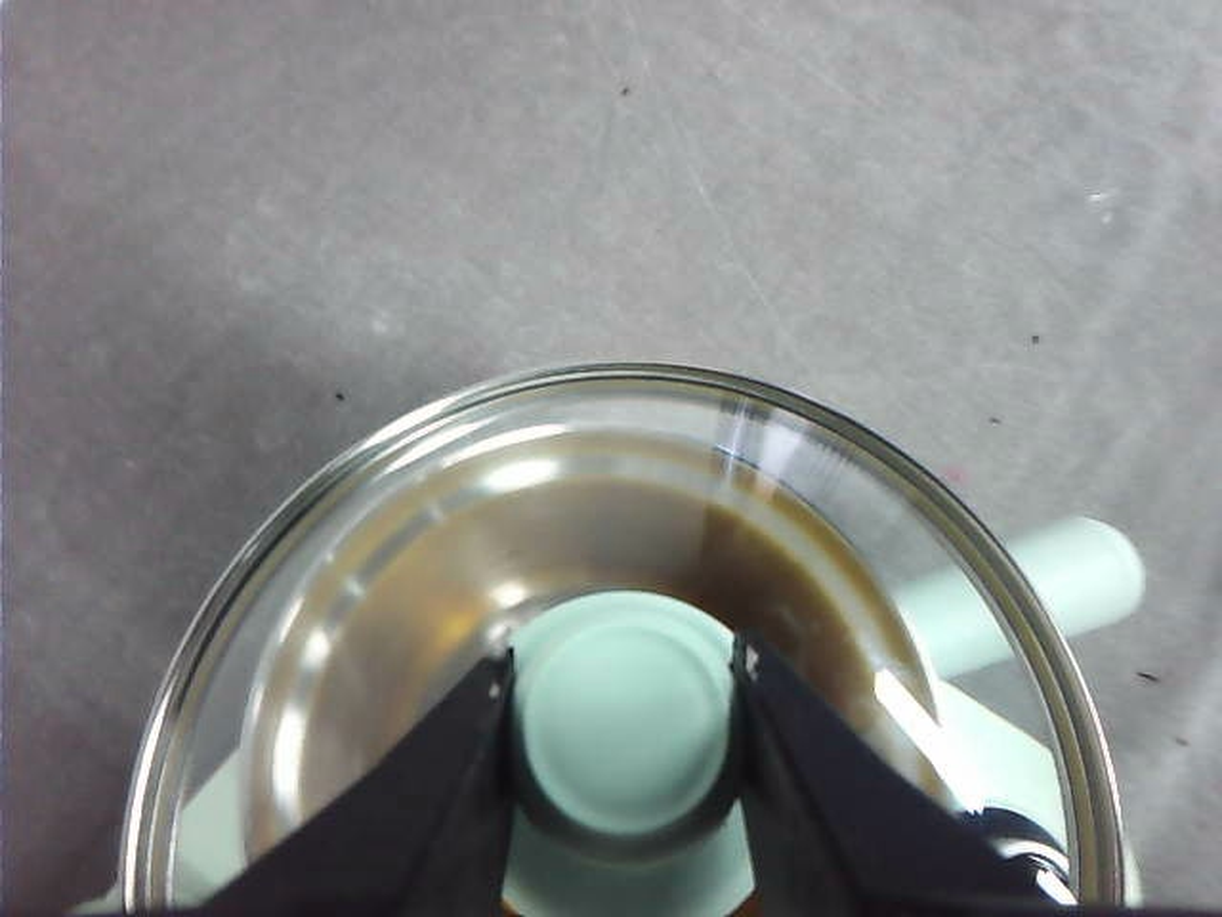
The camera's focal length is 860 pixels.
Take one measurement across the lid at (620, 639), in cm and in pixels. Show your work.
Real size ≈ 15.0 cm
Edge pixels: (186, 639), (1060, 639)
Size in the image = 1060 − 186 = 874 px
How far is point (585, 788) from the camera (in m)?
0.101
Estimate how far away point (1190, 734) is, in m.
0.350
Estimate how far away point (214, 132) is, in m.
0.429
